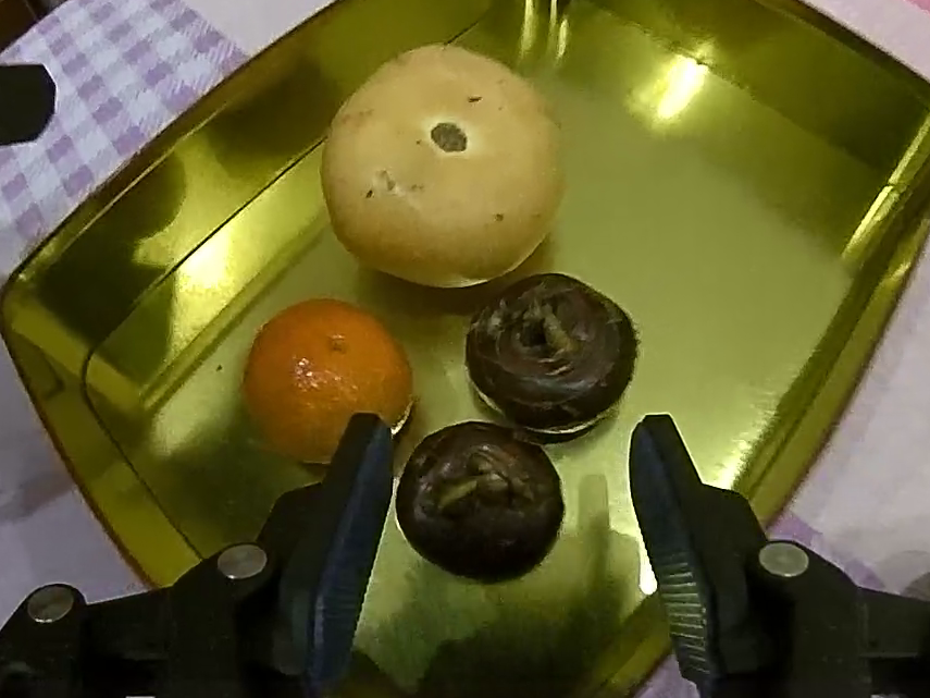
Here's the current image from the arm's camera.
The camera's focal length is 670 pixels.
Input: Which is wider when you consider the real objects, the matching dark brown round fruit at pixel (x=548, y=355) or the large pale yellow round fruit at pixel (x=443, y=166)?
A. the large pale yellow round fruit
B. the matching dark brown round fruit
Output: A.
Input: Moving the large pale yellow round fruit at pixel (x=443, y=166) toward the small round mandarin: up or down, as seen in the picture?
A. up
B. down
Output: B.
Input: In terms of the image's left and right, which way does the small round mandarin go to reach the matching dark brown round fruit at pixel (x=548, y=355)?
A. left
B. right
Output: B.
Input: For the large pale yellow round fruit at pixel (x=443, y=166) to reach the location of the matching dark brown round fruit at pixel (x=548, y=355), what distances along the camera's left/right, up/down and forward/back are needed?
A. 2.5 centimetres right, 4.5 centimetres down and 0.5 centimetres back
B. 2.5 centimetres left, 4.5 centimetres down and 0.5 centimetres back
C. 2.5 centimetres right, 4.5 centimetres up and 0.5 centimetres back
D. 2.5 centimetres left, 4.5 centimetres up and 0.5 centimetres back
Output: A.
